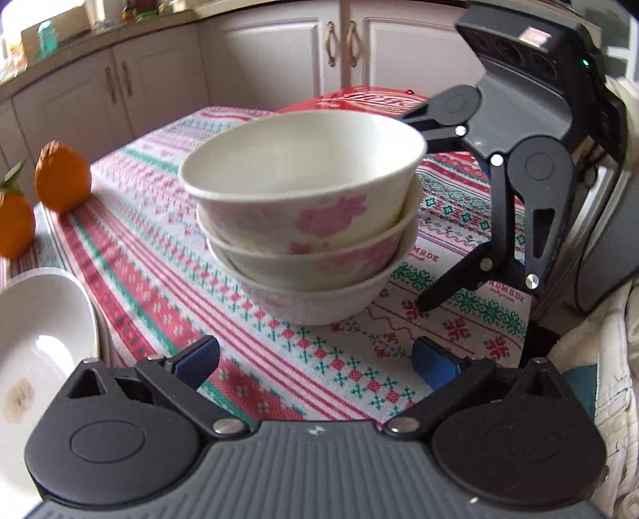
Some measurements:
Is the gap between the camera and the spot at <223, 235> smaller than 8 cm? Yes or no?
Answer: No
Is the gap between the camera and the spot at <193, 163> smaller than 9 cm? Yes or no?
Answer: No
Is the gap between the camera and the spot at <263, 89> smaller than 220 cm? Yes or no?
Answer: Yes
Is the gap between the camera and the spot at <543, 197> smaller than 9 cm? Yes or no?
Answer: No
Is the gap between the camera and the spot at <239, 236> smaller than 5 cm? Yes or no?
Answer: No
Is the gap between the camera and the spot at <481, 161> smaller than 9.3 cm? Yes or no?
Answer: No
